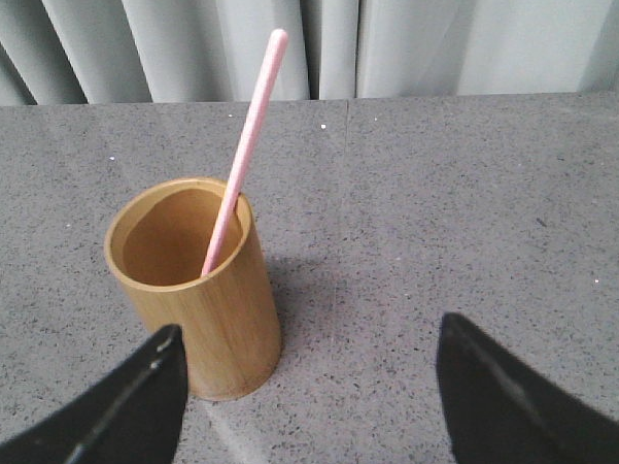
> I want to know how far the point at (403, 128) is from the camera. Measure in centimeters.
52.6 cm.
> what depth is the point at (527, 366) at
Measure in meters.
0.090 m.
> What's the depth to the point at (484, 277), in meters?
0.392 m.
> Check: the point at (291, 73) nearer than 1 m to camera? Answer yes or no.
Yes.
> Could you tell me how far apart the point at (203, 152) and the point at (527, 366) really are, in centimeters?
47.4 cm.
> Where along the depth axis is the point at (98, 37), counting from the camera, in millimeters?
573 mm.
